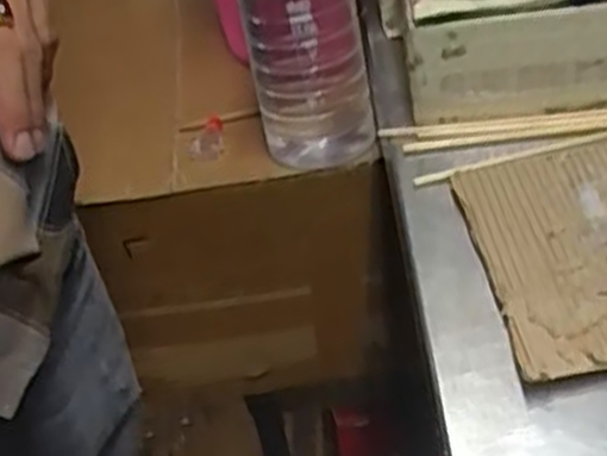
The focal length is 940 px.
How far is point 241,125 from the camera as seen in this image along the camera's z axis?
0.871 m

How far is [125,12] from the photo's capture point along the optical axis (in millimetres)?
1005

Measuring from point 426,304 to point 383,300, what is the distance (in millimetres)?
379

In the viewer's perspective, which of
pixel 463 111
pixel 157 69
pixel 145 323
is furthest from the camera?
pixel 157 69

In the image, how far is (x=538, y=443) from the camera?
0.467 metres

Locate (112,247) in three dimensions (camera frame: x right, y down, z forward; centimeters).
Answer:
(-16.6, 1.8, 84.0)

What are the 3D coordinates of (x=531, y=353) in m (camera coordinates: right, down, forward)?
(0.121, 0.067, 0.491)

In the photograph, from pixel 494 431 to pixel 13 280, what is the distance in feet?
0.890

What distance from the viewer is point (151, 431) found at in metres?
1.518

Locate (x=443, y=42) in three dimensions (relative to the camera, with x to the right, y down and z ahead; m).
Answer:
(0.092, -0.120, 0.617)

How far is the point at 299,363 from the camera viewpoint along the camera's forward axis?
0.959 meters

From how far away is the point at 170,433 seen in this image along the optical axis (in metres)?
1.521

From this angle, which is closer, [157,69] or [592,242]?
[592,242]

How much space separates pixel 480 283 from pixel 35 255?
25.2cm

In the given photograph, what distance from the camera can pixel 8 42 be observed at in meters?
0.537

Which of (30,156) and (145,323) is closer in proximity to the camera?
(30,156)

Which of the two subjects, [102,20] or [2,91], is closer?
[2,91]

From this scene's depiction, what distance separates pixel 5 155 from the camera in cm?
52.2

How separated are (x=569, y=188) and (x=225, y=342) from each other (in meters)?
0.448

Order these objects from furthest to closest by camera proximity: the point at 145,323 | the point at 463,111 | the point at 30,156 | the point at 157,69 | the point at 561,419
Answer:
the point at 157,69
the point at 145,323
the point at 463,111
the point at 30,156
the point at 561,419

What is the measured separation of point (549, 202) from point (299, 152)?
11.16 inches

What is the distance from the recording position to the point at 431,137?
657 millimetres

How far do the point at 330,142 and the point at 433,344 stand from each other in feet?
0.984
